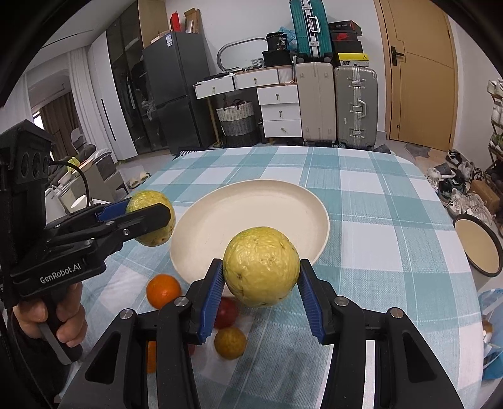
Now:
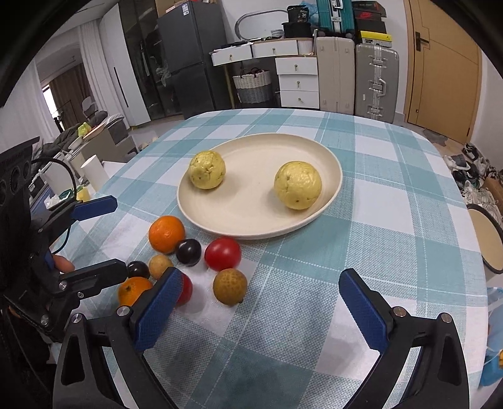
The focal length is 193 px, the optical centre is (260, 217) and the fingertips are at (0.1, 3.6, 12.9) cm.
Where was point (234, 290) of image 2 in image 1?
[234, 348]
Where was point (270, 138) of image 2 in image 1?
[255, 185]
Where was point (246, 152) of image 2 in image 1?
[234, 199]
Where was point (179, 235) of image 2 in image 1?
[175, 293]
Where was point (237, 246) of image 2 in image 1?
[234, 304]
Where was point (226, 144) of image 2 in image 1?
[213, 194]
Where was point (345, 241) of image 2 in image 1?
[335, 288]
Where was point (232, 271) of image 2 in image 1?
[231, 331]
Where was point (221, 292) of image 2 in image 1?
[223, 350]
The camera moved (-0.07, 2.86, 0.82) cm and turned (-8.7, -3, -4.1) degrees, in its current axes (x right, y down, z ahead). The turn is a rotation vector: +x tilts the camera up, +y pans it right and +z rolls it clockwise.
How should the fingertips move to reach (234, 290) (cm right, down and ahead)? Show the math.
Match in image 1: (234, 348)
Lens distortion: too large to triangulate
Depth by eye ≈ 13.7 cm
Right of the camera ≈ -2.0 cm
Down from the camera ≈ 5.5 cm
From the fingertips = (right, down, depth) - fingertips = (-2.0, 5.5, 13.7) - (0.1, 3.6, 12.9) = (-2.1, 1.9, 0.8) cm
Between the fingers? no
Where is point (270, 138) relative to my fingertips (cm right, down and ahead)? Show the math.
Match in image 1: (255, 185)
Lens distortion: too large to triangulate
Depth by eye ≈ 29.9 cm
Right of the camera ≈ 1.6 cm
Down from the camera ≈ -13.0 cm
From the fingertips = (right, down, depth) - fingertips = (1.6, -13.0, 29.9) - (0.1, 3.6, 12.9) = (1.5, -16.6, 17.0) cm
Between the fingers? no
